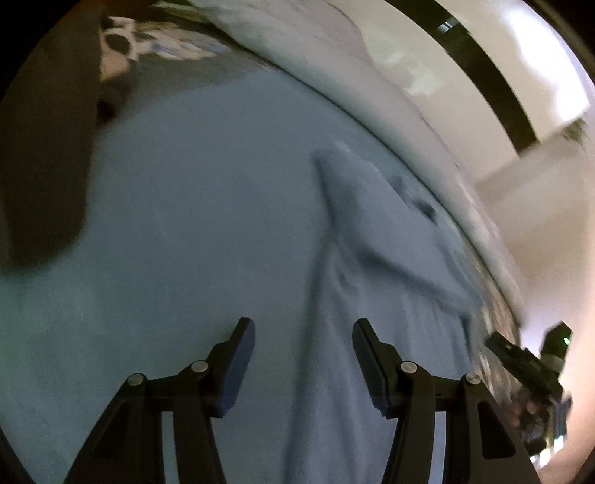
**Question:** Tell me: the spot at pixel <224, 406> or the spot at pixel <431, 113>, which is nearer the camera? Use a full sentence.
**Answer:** Comparing the spot at pixel <224, 406> with the spot at pixel <431, 113>, the nearer to the camera is the spot at pixel <224, 406>.

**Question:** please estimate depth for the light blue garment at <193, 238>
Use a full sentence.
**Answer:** The distance between the lens and the light blue garment at <193, 238> is 0.13 m.

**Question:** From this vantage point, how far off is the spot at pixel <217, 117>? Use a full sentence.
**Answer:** From where the picture was taken, the spot at pixel <217, 117> is about 0.19 m away.

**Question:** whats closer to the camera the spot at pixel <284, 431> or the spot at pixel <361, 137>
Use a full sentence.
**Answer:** From the camera's viewpoint, the closer of the spot at pixel <284, 431> and the spot at pixel <361, 137> is the spot at pixel <284, 431>.

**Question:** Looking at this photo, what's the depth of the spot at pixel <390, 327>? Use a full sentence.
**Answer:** The estimated depth of the spot at pixel <390, 327> from the camera is 0.18 m.

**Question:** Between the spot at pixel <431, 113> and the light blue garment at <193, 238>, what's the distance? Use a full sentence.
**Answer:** As the crow flies, the spot at pixel <431, 113> to the light blue garment at <193, 238> is 1.77 m.

